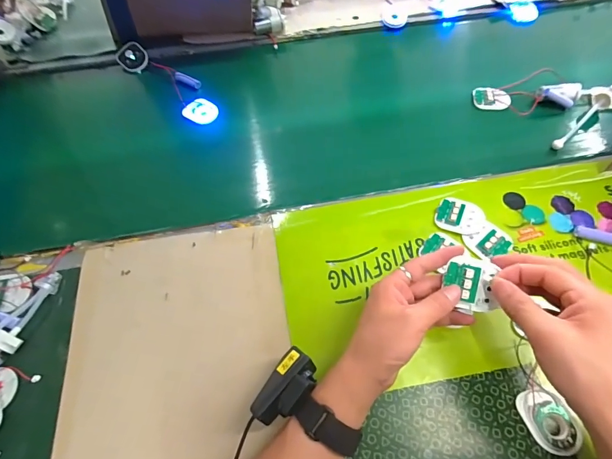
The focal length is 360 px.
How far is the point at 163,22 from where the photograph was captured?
690mm

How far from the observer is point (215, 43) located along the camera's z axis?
0.724 meters

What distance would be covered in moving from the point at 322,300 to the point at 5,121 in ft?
2.356

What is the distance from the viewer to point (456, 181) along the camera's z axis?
19.88 inches

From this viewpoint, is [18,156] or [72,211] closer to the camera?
[18,156]

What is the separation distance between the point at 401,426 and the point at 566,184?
15.33 inches

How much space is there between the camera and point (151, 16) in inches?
26.57

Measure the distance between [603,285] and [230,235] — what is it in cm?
45.5

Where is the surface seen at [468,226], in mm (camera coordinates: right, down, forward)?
(206, -4, 459)

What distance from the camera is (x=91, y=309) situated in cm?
43.6

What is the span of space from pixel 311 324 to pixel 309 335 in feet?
0.042

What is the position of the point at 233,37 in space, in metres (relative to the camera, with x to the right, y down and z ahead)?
(-0.146, -0.383, 0.721)

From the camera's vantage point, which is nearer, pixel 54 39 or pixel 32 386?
pixel 32 386

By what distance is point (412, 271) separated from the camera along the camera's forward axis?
358mm

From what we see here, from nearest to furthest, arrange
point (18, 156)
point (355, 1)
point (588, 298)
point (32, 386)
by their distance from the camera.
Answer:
point (588, 298)
point (32, 386)
point (18, 156)
point (355, 1)

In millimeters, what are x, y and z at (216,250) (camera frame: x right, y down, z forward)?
(-116, 27, 468)

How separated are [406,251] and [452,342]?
4.69 inches

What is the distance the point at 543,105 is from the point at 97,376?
75.6 cm

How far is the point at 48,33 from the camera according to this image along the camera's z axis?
2.508 ft

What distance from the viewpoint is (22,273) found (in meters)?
0.458

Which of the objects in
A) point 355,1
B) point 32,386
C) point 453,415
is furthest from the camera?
point 355,1

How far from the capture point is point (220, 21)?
0.697 meters
